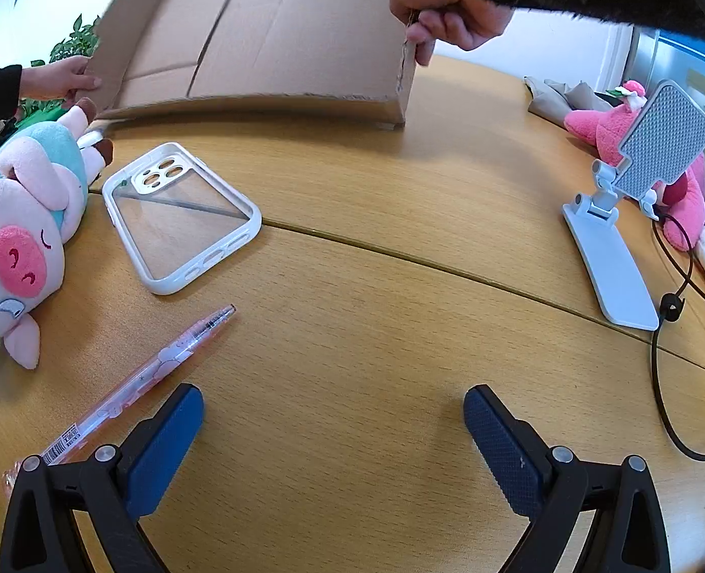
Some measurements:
Order the point at (286, 449) and the point at (256, 298) by distance to the camera: which is closest? -> point at (286, 449)
Quick check: how far is the point at (272, 307) from the point at (123, 301)? Answer in inches. Just the number. -> 3.4
Which is nearer to us in this shot, the point at (237, 112) or the point at (548, 394)? -> point at (548, 394)
Which one is less deep in the scene, the point at (123, 91) or the point at (272, 307)? -> point at (272, 307)
